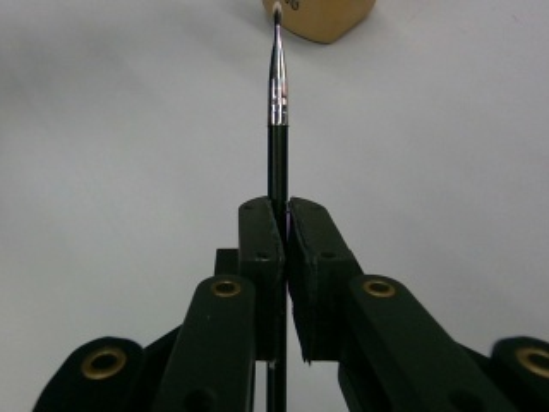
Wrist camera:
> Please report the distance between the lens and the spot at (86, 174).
Roughly 9.1 in.
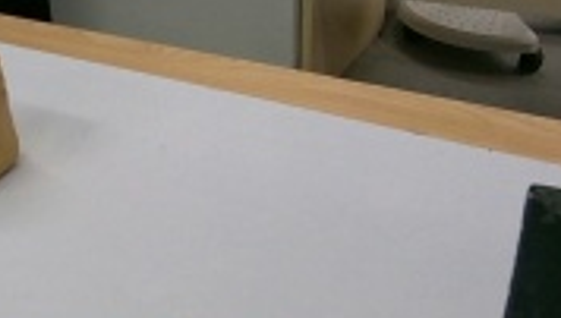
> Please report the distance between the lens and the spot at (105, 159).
Roughly 17.4 in.
